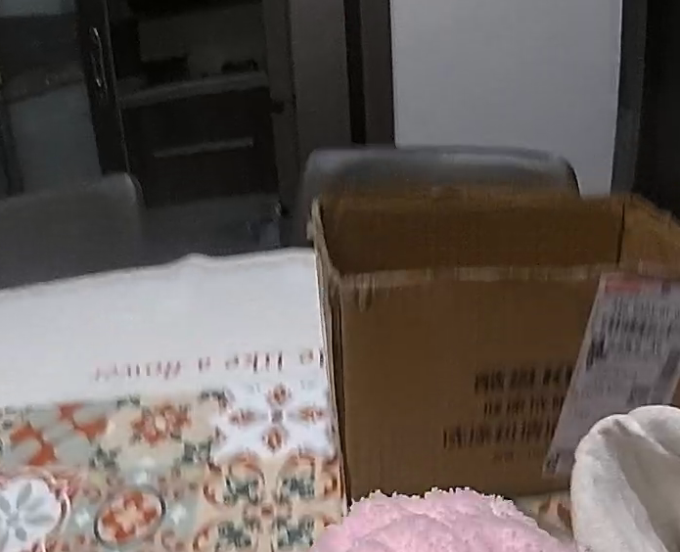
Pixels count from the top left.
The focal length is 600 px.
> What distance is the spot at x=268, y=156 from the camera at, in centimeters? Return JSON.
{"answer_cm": 340.0}
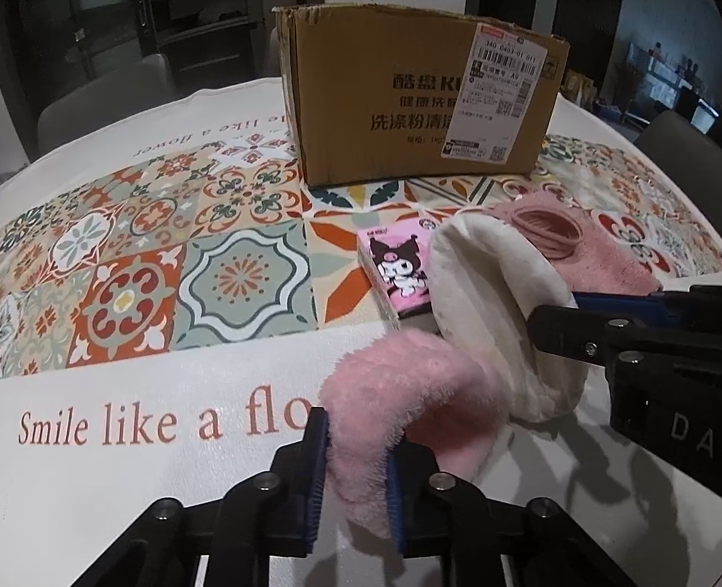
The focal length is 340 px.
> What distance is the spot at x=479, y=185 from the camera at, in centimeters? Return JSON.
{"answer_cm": 28.8}
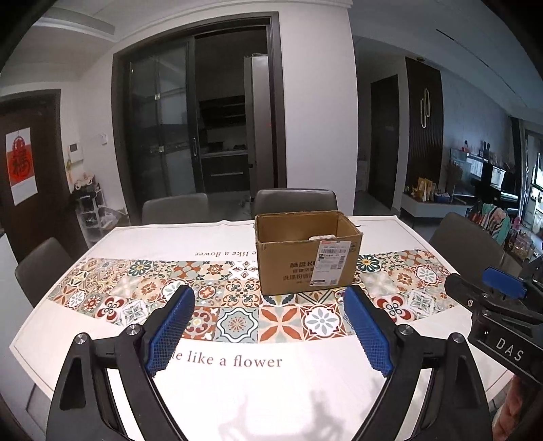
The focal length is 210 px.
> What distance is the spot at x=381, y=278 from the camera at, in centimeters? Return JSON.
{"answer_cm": 50.8}
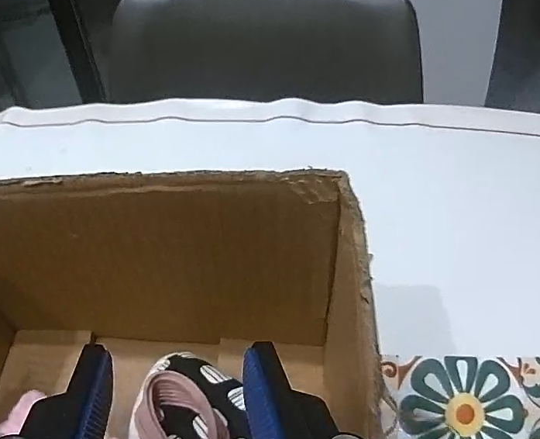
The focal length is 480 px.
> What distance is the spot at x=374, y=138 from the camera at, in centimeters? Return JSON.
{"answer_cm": 46.6}
